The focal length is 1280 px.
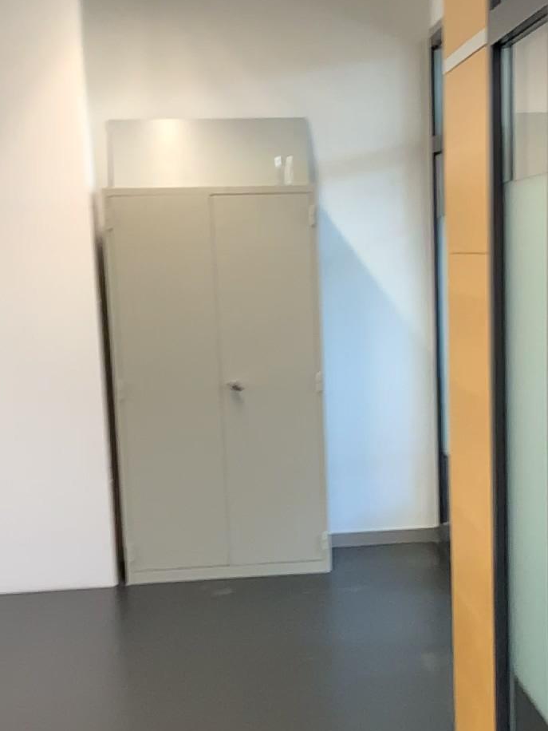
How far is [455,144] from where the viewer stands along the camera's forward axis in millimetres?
3346

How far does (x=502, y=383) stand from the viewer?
124 inches

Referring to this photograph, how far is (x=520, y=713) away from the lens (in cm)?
306

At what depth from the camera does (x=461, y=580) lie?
358cm

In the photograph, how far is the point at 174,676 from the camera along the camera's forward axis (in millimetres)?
4836

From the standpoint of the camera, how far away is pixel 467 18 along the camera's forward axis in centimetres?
324

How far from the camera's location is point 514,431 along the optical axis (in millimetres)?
3012
